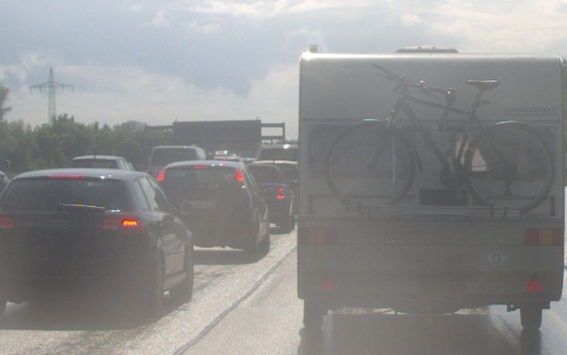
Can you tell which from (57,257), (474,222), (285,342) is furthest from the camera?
(57,257)

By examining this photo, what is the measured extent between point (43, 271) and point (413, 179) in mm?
4043

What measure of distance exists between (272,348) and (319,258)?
0.86 meters

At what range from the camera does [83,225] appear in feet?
59.5

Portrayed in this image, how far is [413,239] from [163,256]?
325 cm

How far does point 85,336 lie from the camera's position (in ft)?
55.5

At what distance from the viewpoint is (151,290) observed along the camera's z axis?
18.2 metres

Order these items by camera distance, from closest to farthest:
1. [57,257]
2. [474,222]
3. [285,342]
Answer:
[474,222]
[285,342]
[57,257]

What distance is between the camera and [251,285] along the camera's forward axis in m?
23.9

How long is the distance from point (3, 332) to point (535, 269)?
4770 mm

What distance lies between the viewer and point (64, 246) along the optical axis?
18265mm

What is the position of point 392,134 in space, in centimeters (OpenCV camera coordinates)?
(85, -33, 1571)

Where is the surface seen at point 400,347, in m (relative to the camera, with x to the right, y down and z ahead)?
(0.94, 1.34, 16.02)

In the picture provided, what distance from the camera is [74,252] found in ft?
59.4

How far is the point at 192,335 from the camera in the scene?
17074 millimetres

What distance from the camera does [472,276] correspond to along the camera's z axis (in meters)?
15.8

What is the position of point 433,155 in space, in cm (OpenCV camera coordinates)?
(118, -17, 1579)

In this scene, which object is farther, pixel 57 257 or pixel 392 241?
pixel 57 257

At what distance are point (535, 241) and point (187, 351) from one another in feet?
9.41

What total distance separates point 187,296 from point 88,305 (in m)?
2.93

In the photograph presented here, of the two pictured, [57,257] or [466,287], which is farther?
[57,257]

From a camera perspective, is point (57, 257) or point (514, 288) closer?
point (514, 288)

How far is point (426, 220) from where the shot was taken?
1537cm
